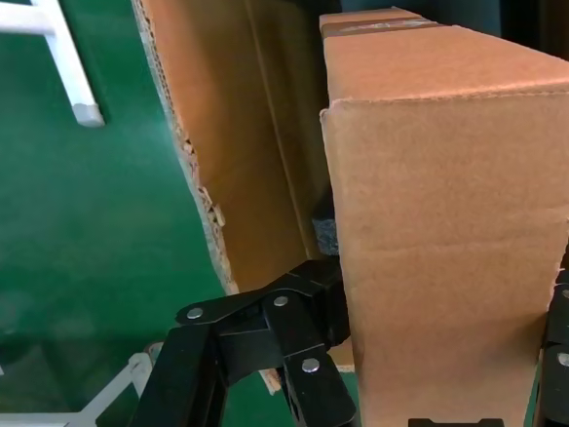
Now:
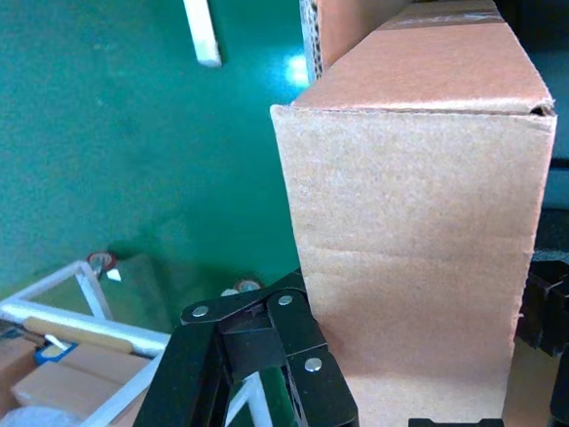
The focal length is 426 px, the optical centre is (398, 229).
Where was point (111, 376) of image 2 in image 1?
out of view
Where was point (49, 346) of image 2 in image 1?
out of view
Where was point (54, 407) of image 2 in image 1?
out of view
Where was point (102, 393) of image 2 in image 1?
out of view
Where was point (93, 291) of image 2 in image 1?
out of view
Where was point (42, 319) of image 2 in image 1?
out of view
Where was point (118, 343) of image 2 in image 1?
out of view
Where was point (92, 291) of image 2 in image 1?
out of view
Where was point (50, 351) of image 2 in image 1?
out of view
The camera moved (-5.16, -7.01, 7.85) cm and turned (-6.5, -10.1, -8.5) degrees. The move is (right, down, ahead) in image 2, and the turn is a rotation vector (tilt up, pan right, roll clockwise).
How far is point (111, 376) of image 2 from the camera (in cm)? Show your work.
In image 1: out of view, so can't triangulate
Depth by eye ≈ 112.3 cm
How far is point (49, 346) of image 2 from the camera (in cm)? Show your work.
In image 1: out of view, so can't triangulate
Depth by eye ≈ 122.4 cm
